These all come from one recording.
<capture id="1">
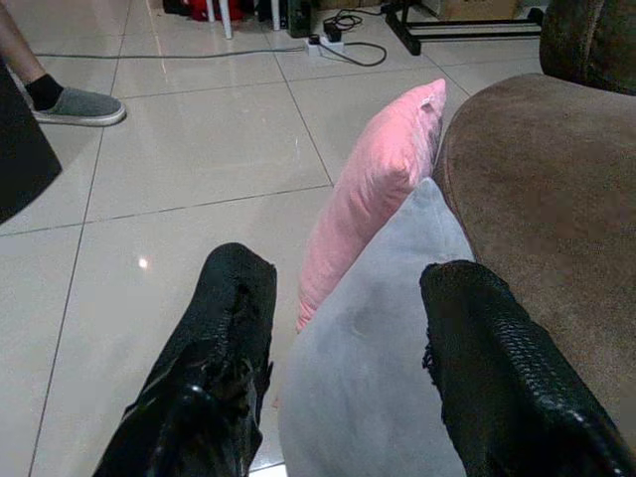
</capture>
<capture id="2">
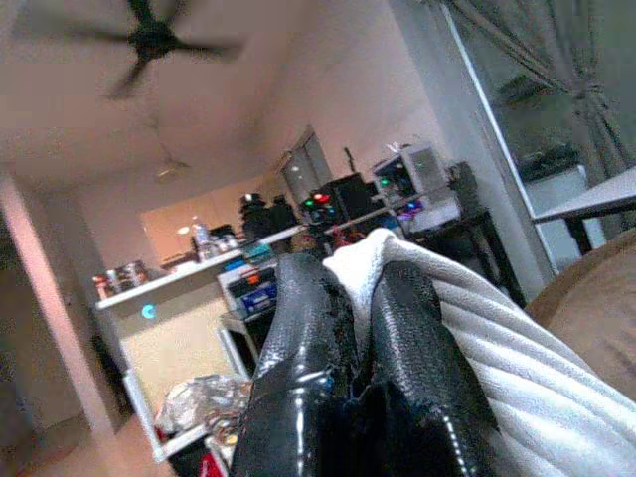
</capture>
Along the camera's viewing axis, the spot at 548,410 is 8.0 cm out.
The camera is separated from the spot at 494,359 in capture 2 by 9.2 cm.
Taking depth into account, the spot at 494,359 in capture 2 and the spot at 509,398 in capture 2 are 1.2 cm apart.
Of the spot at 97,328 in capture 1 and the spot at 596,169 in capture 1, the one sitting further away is the spot at 97,328 in capture 1.
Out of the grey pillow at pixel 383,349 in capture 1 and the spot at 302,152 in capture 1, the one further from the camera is the spot at 302,152 in capture 1.
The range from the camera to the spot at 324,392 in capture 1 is 35.9 cm.
